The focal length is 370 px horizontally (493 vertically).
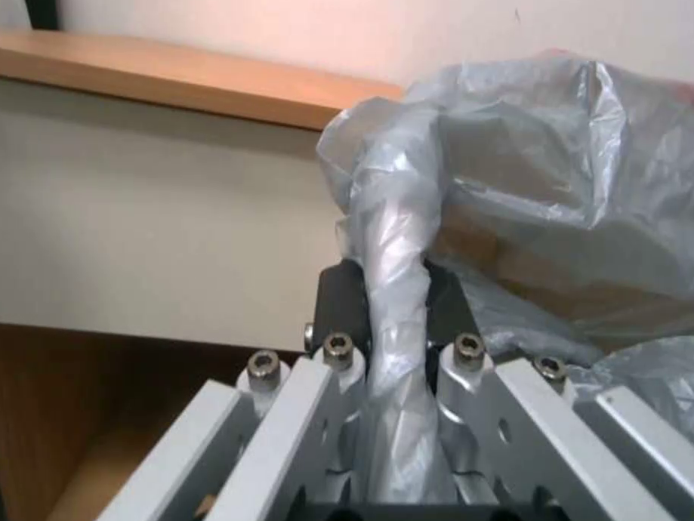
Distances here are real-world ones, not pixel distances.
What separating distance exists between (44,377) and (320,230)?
0.318 m

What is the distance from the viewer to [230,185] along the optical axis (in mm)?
270

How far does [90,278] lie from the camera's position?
28.7cm

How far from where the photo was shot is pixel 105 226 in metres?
0.275

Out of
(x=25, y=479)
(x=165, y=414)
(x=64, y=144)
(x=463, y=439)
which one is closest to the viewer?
(x=463, y=439)

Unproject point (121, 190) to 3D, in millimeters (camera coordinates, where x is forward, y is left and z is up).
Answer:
(266, 164, 38)

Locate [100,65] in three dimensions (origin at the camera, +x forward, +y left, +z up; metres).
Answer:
(0.228, 0.154, 0.092)

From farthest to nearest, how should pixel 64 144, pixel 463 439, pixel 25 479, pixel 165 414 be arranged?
pixel 165 414
pixel 25 479
pixel 64 144
pixel 463 439

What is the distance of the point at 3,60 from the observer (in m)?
0.224

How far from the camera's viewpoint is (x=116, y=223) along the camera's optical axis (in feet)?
0.899

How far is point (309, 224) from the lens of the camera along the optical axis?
0.284 meters

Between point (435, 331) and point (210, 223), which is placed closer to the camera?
point (435, 331)

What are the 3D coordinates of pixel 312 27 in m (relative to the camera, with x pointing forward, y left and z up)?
(0.536, 0.051, 0.257)

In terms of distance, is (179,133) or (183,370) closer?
(179,133)

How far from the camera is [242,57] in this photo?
541mm

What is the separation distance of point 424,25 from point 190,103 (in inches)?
16.52

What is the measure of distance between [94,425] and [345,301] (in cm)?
50.5

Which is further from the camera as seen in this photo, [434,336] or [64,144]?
[64,144]

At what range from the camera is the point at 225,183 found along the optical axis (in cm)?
26.9

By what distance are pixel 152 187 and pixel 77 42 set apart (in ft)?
0.533

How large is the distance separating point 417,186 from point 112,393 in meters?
0.548

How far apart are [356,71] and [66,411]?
499mm

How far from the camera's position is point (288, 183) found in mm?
272
